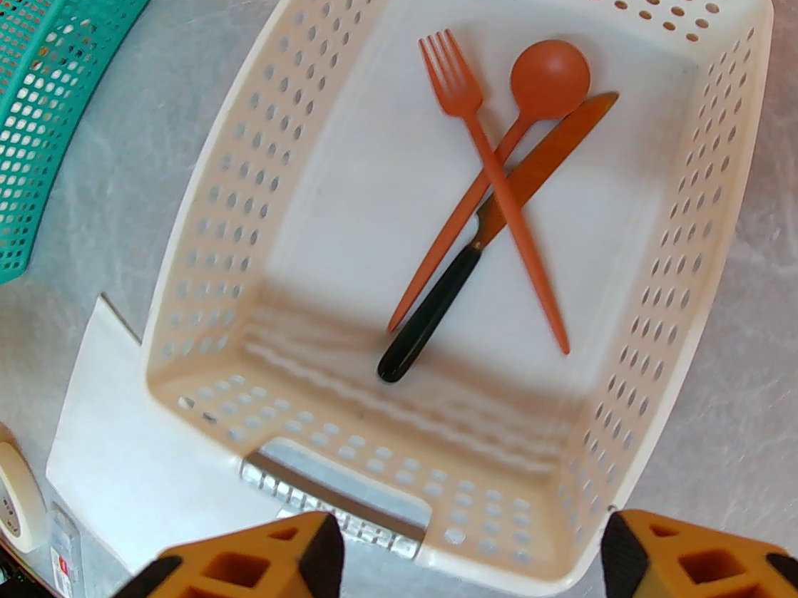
Operator: Someone told to hand over the right one of the reddish-brown spoon at x=549, y=79 and the dark-handled knife at x=427, y=319, as seen in this photo, gives the reddish-brown spoon at x=549, y=79. Was that wrong?
(A) yes (B) no
Robot: B
Operator: If the arm must approach the reddish-brown spoon at x=549, y=79 from the side without crossing over the dark-handled knife at x=427, y=319 in the image, should it come from the right or left?
(A) left (B) right
Robot: B
